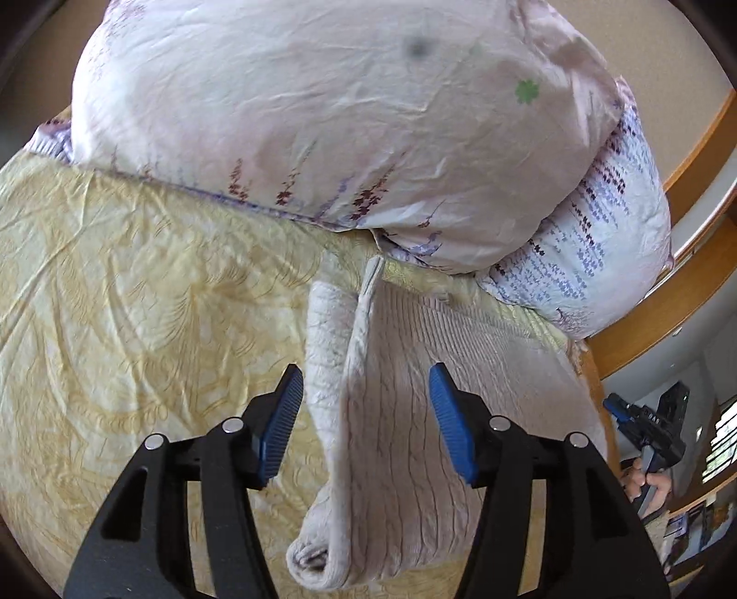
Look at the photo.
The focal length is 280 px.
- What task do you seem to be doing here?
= Folding a knitted garment
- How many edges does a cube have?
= A cube has 12 edges.
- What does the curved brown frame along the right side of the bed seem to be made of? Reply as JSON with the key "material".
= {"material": "wood"}
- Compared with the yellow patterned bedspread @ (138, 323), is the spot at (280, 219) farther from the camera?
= Yes
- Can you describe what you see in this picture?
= A partly folded, cream cable-knit garment lies on a yellow patterned bedspread below floral pillows, with black and blue gripper jaws in front and a hand holding another gripper at the right.
